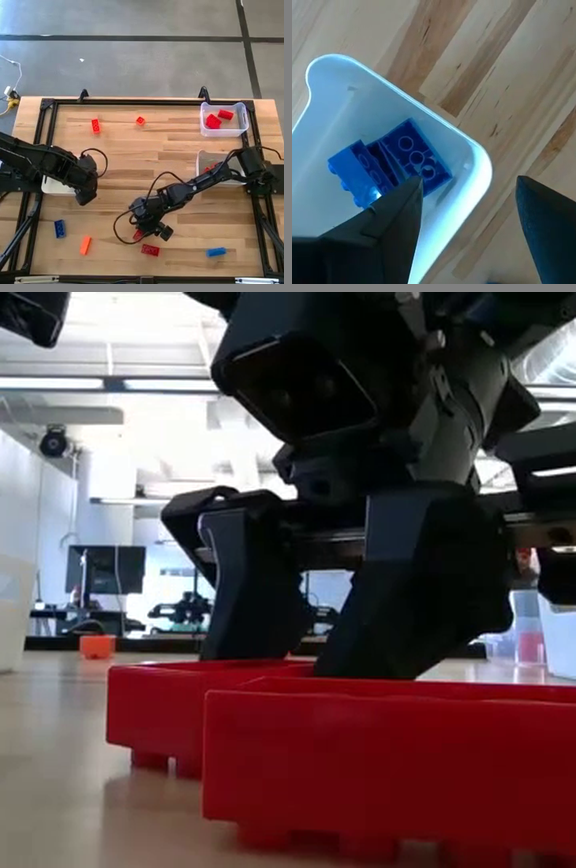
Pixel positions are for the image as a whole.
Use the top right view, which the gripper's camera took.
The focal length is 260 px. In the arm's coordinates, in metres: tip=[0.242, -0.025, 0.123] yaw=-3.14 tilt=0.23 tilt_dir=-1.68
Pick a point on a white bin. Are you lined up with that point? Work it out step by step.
White bin: pixel (315, 150)
Spot straight below the gripper: (457, 147)
Gap right in the picture ≈ -0.135 m
Gap up in the picture ≈ -0.003 m
Picture right, in the arm's axes = (cos(yaw), sin(yaw)) = (cos(-3.14), sin(-3.14)) = (-1.000, -0.002)
Picture up, in the arm's axes = (-sin(yaw), cos(yaw)) = (0.002, -1.000)
Move = gap right × picture right + gap up × picture up = -0.135 × (-1.000, -0.002) + (-0.003) × (0.002, -1.000) = (0.135, 0.003) m
Goal = tip + move = (0.242, -0.025) + (0.135, 0.003) = (0.377, -0.022) m
Length of the move = √(0.135² + 0.003²) = 0.135 m
Lined up (within 0.02 m)? 0.135 ≥ 0.02, so no
